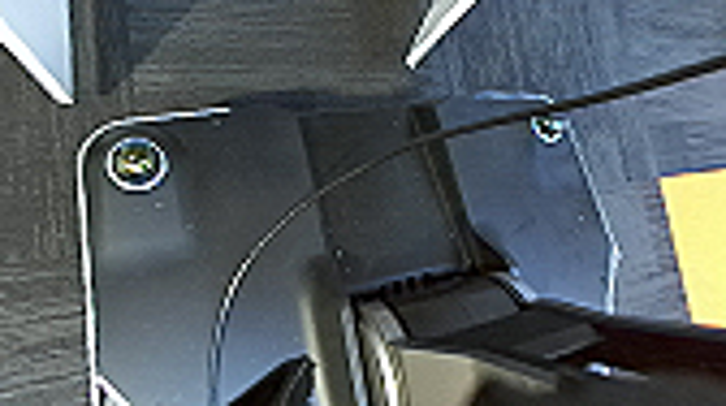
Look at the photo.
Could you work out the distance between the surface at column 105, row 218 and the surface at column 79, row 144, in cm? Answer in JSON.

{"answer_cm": 32.4}

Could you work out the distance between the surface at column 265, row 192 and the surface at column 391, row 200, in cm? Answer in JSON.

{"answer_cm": 16.6}

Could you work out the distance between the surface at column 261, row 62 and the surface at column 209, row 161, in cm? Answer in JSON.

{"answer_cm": 38.6}

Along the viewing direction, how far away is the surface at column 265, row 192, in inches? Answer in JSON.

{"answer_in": 16.8}

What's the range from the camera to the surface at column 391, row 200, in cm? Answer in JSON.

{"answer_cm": 50.8}

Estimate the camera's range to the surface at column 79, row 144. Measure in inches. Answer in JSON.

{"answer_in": 23.7}

